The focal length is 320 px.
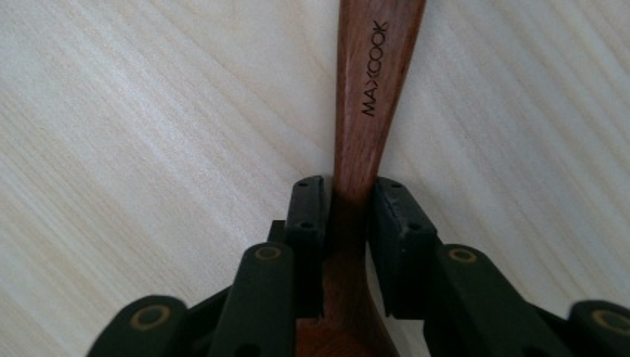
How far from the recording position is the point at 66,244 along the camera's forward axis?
117 mm

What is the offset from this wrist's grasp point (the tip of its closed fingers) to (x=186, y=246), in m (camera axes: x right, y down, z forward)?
(-0.055, 0.018, 0.003)

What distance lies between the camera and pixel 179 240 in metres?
0.115

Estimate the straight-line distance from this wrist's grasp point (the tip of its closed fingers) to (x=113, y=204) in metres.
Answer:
0.080

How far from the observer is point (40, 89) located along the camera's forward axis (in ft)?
0.352

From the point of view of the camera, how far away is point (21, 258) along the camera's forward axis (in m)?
0.119

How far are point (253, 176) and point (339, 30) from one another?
0.054 meters

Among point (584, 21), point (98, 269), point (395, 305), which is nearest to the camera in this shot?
point (395, 305)

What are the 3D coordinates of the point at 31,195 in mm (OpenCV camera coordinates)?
(-101, 6, 114)

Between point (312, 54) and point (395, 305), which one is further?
point (312, 54)

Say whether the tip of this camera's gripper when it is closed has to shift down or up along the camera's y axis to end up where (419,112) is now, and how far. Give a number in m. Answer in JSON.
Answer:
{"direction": "up", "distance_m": 0.028}

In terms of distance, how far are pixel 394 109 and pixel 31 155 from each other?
12.3 cm

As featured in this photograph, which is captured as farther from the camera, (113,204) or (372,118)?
(113,204)

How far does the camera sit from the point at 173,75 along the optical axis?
10.5 centimetres

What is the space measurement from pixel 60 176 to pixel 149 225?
0.116ft

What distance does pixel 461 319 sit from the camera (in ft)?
0.174

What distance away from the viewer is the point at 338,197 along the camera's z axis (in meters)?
0.086

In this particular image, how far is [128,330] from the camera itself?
5.1 cm

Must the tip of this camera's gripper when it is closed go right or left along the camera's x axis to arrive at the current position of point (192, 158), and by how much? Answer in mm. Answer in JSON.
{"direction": "left", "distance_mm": 50}

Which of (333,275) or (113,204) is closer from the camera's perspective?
(333,275)

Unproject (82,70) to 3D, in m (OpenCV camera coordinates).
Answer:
(-0.077, -0.035, 0.106)

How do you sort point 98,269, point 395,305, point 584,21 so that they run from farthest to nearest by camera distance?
point 98,269 → point 584,21 → point 395,305

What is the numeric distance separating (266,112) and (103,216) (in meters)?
0.070

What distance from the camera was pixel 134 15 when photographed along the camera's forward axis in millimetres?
102

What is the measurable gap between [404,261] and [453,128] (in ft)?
0.181

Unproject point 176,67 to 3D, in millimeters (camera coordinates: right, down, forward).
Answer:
(-45, -36, 104)

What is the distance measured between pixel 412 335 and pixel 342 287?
0.105 feet
